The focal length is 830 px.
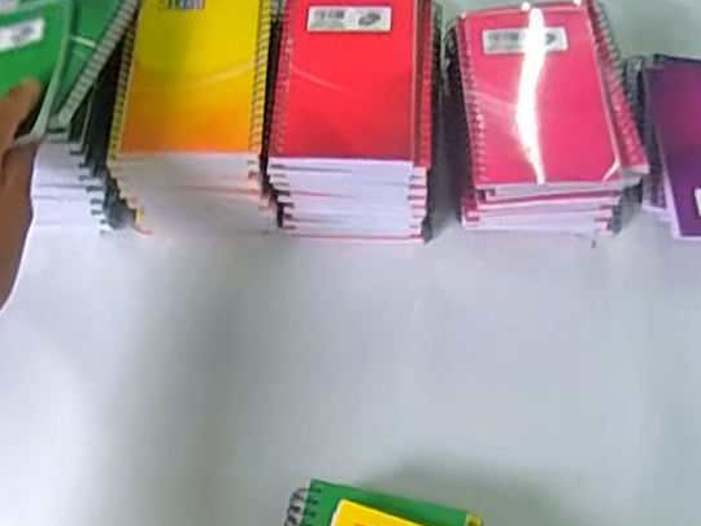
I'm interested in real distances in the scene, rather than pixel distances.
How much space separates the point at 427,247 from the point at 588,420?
0.143m

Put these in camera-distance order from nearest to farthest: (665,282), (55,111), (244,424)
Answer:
(55,111), (244,424), (665,282)

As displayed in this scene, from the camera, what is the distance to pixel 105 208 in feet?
1.693

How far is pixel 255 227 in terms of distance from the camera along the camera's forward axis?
535 mm

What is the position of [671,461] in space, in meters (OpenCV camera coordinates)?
(0.181, 0.112, 0.473)

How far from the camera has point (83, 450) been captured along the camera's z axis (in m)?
0.472

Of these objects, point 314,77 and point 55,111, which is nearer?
point 55,111

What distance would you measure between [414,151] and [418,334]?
11.4 centimetres

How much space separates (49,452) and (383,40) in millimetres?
313

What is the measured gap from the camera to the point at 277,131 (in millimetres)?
468

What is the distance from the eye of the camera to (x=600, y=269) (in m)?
0.531

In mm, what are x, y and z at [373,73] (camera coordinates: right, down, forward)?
(13, -111, 492)

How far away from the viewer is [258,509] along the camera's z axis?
45.8 centimetres

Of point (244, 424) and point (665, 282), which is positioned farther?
point (665, 282)

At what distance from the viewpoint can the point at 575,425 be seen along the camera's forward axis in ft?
1.590

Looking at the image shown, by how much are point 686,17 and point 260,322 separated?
1.283 ft

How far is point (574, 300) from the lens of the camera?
52.3 cm

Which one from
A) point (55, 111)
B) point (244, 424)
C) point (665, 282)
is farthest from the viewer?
point (665, 282)

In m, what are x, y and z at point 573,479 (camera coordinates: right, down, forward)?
(0.125, 0.122, 0.470)

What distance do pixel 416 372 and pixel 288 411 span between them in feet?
0.262

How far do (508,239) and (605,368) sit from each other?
10.1cm

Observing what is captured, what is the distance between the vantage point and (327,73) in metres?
0.492
